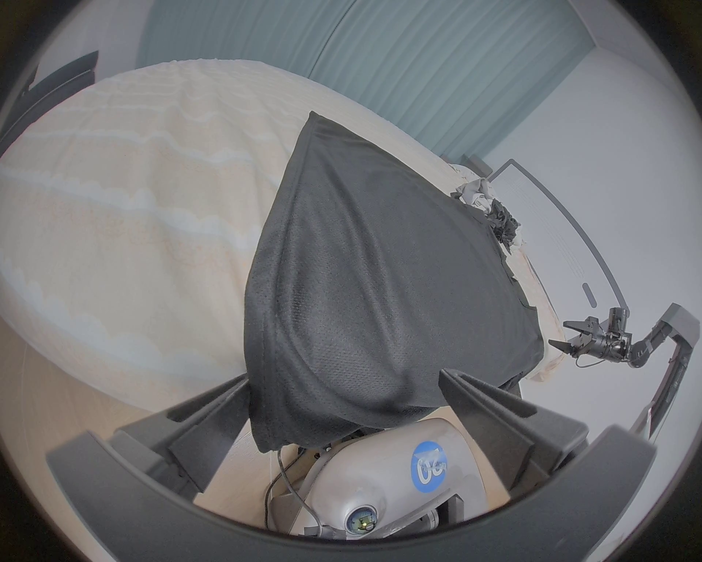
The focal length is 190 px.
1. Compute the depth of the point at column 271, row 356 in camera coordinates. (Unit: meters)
0.083 meters.
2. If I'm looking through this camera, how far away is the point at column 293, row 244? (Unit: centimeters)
12.0 centimeters.
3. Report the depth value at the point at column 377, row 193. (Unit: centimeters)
22.1 centimeters.
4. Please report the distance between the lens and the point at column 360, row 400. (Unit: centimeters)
9.9 centimeters.
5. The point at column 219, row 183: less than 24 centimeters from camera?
Yep.
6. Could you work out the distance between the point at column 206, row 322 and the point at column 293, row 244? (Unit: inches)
2.8 inches.
